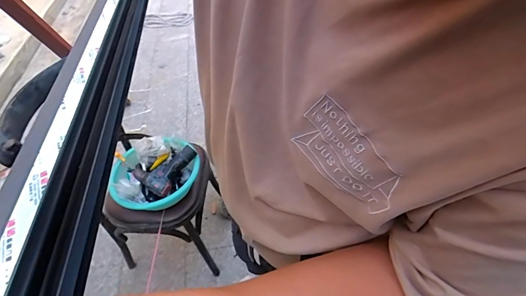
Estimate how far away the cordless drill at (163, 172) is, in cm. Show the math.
Opposite edges: (135, 178), (196, 152)
Physical span: about 23.4 cm
Span in the image = sqrt((196 - 135)^2 + (178 - 152)^2) = 66 px
Focal length: about 320 px
Depth = focal length * physical span / span in the image = 320 * 23.4 / 66 = 113.5 cm
